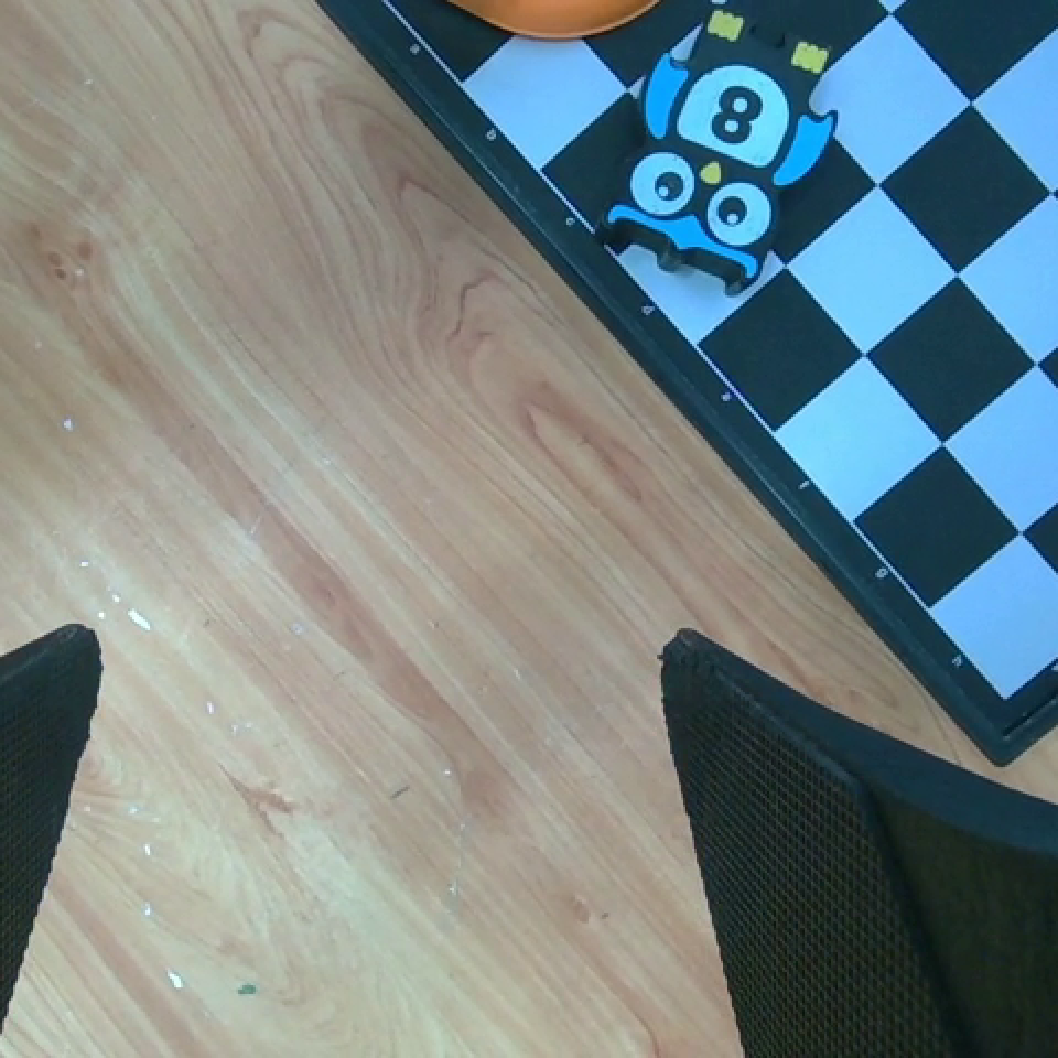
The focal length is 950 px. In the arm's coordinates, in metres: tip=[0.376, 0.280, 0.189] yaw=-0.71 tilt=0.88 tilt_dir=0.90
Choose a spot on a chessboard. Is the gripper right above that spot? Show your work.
Chessboard: pixel (1012, 422)
Spot straight below the gripper: (422, 587)
Offset right in the picture ≈ 0.178 m
Offset up in the picture ≈ 0.052 m
Picture right, in the arm's axes = (cos(yaw), sin(yaw)) = (cos(-0.71), sin(-0.71)) = (0.758, -0.652)
Picture up, in the arm's axes = (-sin(yaw), cos(yaw)) = (0.652, 0.758)
Move = offset right × picture right + offset up × picture up = 0.178 × (0.758, -0.652) + 0.052 × (0.652, 0.758) = (0.169, -0.077) m
Goal = tip + move = (0.376, 0.280) + (0.169, -0.077) = (0.545, 0.203) m
Distance to move = √(0.169² + (-0.077)²) = 0.186 m
Lined up (within 0.02 m)? 0.186 ≥ 0.02, so no
